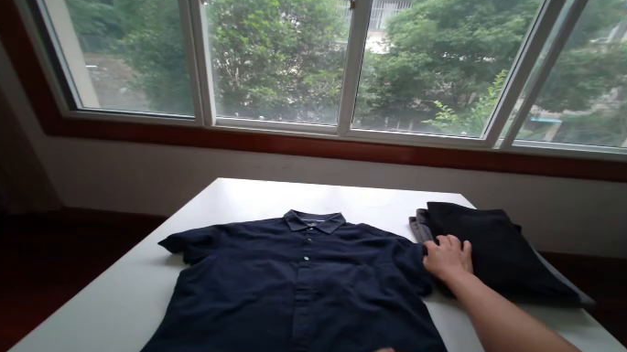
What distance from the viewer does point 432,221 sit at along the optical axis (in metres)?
0.71

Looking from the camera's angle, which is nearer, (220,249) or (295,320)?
(295,320)

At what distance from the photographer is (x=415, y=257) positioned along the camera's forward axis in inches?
23.80

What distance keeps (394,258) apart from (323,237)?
180mm

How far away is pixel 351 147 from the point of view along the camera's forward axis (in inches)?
69.30

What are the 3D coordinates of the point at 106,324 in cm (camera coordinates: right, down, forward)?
(-31.6, 30.2, 42.4)

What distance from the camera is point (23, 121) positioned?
1615mm

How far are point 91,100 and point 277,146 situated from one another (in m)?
1.14

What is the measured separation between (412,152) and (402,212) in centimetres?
114.1

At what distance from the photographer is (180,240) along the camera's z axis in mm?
632

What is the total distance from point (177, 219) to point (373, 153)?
133.2 cm

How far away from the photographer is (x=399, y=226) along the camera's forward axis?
76.0 cm

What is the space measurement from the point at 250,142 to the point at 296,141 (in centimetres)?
28.2

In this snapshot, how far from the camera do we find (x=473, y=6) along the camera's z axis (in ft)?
24.59

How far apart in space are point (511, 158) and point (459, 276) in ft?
5.57

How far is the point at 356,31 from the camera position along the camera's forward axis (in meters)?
1.18

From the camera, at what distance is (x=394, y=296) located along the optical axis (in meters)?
0.50

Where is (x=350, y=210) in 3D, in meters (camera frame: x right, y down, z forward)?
(0.113, 0.138, 0.855)

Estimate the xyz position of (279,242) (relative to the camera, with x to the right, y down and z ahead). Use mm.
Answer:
(-80, 208, 660)
